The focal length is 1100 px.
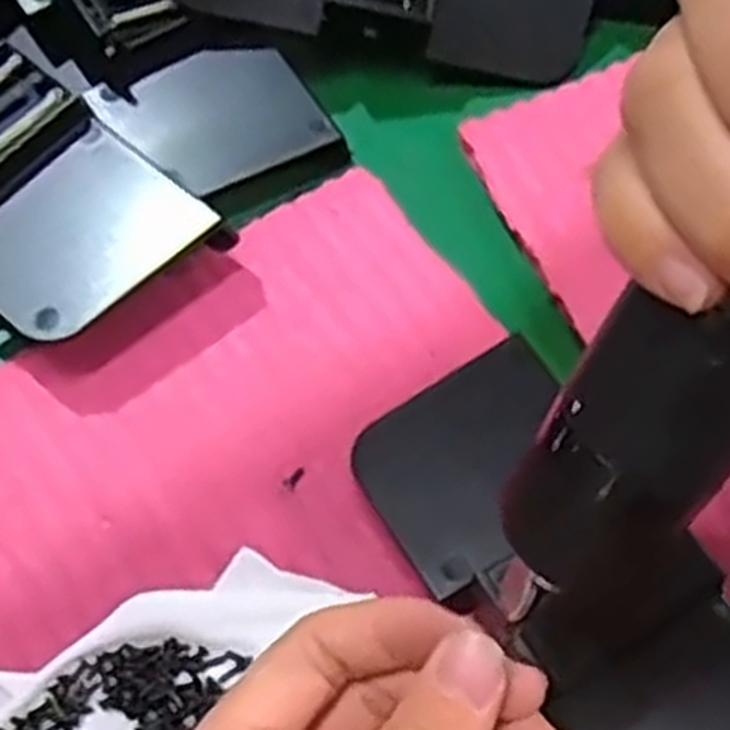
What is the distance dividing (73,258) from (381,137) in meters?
0.127

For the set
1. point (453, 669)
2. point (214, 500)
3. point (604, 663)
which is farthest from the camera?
point (214, 500)

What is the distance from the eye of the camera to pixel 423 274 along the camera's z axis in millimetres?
385

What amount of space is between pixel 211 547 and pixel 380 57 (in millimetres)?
209

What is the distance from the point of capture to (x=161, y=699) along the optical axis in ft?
1.014

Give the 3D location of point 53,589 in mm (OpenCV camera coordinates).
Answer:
(-94, 68, 338)

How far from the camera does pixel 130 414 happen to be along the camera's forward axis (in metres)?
0.366

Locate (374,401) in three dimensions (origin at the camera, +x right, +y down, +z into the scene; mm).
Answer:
(3, 12, 360)

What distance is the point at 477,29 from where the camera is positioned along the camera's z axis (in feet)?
1.415

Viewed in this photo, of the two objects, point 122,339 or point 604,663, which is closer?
point 604,663

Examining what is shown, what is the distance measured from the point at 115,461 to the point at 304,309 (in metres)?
0.080

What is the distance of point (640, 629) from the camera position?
29.2 cm

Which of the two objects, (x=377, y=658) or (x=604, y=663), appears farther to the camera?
(x=604, y=663)

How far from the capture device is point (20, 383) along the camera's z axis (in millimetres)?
374

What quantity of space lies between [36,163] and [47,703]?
176 mm

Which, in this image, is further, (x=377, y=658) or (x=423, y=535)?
(x=423, y=535)

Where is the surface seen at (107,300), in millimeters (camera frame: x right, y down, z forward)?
(-82, -20, 364)

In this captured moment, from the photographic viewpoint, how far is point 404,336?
0.372m

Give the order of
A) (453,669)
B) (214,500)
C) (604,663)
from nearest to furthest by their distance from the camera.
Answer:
1. (453,669)
2. (604,663)
3. (214,500)

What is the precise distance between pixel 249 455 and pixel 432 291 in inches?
3.34

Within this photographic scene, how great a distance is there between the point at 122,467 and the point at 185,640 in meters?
0.066

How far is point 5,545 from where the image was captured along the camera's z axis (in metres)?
0.346

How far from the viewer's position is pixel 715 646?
29.0cm
